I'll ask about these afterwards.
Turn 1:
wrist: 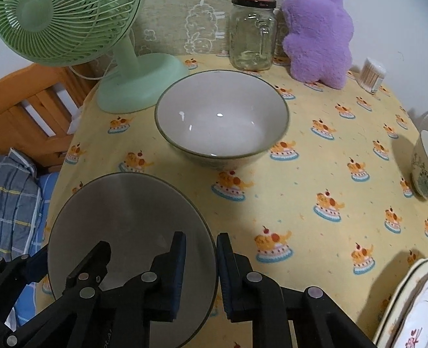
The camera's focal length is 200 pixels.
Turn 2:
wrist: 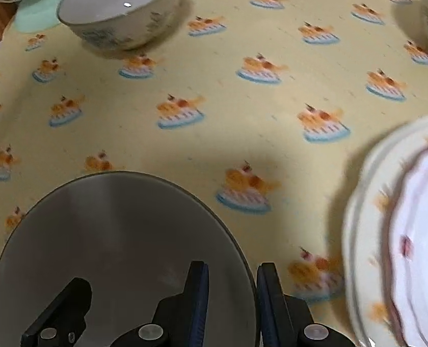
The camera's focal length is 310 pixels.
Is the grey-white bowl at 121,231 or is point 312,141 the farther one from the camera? point 312,141
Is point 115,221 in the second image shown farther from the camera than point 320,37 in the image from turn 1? no
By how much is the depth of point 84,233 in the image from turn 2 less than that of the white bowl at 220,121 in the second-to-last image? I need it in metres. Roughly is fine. 0.08m
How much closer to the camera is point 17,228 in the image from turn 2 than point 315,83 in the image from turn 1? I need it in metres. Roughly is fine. 0.19m
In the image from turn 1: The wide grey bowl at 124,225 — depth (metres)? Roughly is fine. approx. 0.14m
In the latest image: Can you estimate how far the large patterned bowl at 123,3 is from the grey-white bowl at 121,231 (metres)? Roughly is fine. approx. 0.27m
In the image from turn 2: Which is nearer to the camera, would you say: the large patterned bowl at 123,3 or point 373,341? point 373,341
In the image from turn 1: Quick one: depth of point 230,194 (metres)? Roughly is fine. approx. 0.21m
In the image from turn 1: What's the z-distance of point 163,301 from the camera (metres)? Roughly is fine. approx. 0.06m
